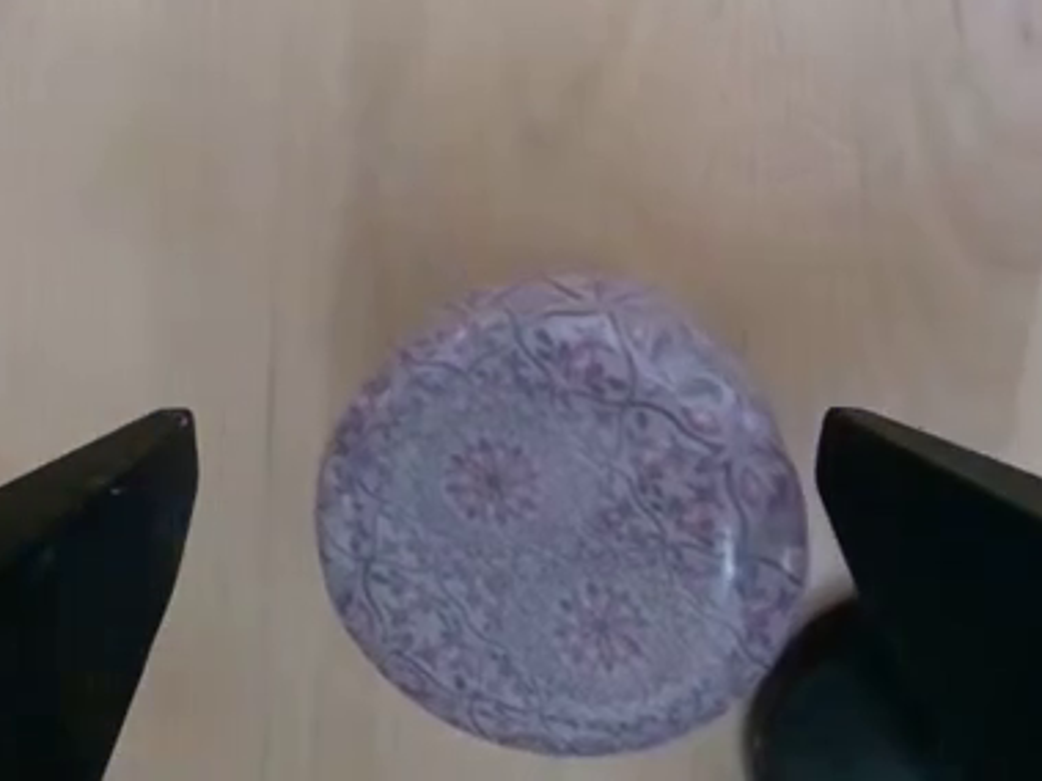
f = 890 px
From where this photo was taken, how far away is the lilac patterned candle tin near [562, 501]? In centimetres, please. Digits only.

11.0

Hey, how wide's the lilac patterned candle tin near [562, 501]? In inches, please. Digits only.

2.3

